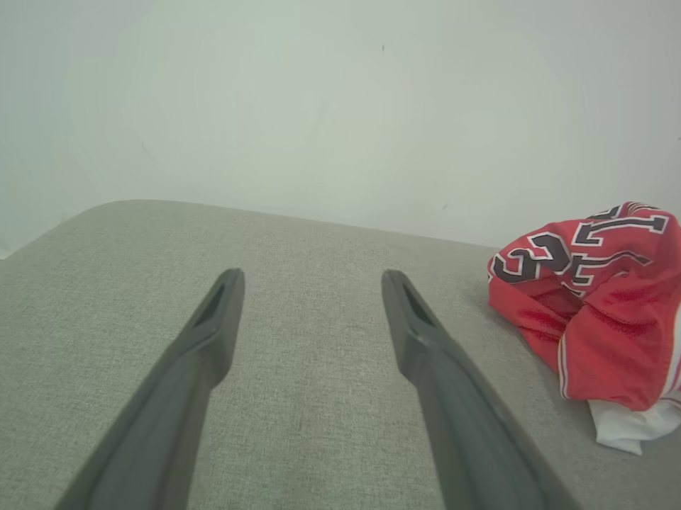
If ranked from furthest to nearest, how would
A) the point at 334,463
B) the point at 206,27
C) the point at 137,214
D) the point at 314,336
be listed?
the point at 206,27 > the point at 137,214 > the point at 314,336 > the point at 334,463

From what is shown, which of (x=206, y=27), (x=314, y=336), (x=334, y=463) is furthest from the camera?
(x=206, y=27)

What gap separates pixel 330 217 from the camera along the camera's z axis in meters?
0.69

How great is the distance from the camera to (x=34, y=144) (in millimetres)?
585

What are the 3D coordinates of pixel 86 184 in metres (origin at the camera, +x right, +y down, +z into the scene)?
(-0.504, -0.143, 0.624)

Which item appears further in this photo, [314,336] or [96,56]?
[96,56]

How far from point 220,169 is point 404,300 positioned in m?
0.62

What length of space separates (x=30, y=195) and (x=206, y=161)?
39.3 centimetres

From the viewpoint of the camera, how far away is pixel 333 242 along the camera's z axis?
1.398ft

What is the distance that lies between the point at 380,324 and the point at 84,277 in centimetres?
27.7

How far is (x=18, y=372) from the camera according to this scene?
19.8cm

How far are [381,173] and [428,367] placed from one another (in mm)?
606

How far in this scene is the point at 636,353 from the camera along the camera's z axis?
0.24 m

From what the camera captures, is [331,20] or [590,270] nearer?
[590,270]

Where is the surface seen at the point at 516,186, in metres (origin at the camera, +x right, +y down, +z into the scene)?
(0.329, -0.129, 0.682)

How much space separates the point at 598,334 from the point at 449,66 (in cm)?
49.3

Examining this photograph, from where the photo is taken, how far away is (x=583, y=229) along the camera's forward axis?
0.29m

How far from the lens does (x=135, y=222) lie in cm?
40.1

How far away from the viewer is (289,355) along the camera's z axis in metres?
0.25

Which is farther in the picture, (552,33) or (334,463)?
(552,33)

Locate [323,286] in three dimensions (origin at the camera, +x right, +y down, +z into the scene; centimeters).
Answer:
(-1.7, 3.0, 33.3)

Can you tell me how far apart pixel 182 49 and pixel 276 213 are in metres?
0.32

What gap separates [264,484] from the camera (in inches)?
7.05
